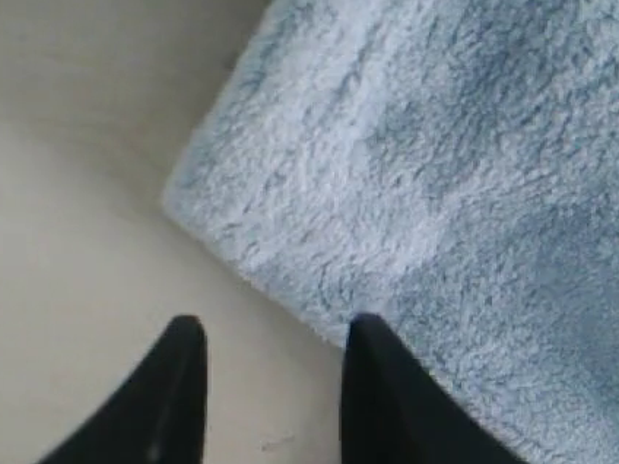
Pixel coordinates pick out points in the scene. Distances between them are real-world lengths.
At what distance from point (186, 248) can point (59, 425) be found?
6.0cm

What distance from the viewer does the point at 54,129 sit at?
0.180 metres

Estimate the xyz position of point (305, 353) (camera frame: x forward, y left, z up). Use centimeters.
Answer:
(20.5, 0.1, -3.4)

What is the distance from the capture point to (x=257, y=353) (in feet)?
0.666

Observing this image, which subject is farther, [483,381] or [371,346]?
[483,381]

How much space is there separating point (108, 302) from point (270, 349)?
4.6 cm

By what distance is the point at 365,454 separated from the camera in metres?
0.102

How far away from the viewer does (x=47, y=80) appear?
0.177 meters

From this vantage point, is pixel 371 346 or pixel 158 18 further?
pixel 158 18

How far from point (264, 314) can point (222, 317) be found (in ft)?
0.038

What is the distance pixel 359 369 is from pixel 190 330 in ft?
0.085

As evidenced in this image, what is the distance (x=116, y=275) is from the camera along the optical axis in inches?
7.56

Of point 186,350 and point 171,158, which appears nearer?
point 186,350

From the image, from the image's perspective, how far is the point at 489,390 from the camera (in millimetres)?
185

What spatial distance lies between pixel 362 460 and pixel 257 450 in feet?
0.368

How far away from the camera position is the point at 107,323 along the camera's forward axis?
0.195 meters

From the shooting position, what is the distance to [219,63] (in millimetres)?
182

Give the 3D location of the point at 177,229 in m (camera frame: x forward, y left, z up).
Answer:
(0.191, 0.035, 0.001)

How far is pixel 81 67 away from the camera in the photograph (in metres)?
0.177

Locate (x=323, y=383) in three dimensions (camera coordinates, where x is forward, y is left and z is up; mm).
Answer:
(208, -4, -42)

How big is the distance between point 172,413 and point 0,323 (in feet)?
0.406
